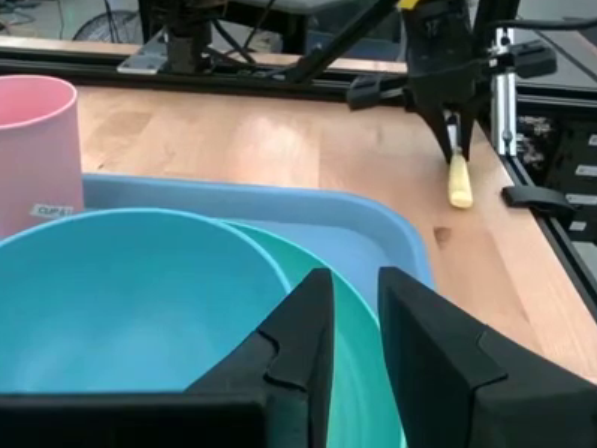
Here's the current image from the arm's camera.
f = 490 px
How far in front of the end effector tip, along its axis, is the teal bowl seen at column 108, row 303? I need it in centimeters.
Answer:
11.1 cm
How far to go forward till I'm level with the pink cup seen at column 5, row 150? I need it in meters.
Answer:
0.171 m
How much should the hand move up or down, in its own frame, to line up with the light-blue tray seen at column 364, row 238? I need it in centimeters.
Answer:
down by 10.2 cm
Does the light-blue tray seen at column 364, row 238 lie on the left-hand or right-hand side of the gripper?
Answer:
right
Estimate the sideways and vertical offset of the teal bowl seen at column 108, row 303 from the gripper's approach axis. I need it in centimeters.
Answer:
left by 10.9 cm, then down by 7.5 cm
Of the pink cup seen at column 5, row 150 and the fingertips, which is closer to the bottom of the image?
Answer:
the fingertips
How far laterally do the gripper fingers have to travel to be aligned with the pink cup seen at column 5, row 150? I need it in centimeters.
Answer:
left by 18.3 cm
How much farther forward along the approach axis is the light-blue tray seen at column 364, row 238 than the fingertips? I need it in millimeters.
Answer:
246 mm
